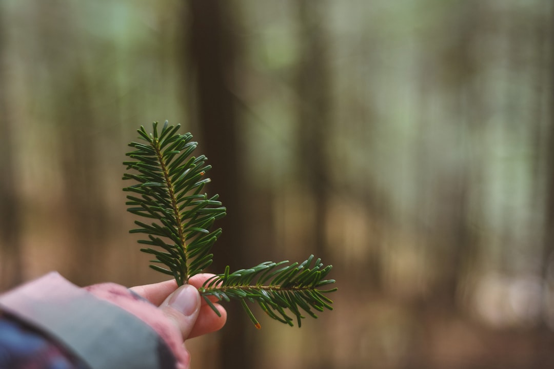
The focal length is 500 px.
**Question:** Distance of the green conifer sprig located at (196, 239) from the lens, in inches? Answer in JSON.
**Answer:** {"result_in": 10}

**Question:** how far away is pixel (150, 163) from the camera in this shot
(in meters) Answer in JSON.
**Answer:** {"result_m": 0.25}

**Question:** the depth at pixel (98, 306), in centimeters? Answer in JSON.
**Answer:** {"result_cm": 19}

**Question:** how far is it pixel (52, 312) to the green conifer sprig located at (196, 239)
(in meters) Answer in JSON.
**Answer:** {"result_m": 0.08}

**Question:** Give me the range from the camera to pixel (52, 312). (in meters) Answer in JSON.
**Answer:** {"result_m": 0.18}

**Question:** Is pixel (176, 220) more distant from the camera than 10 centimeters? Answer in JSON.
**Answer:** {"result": true}

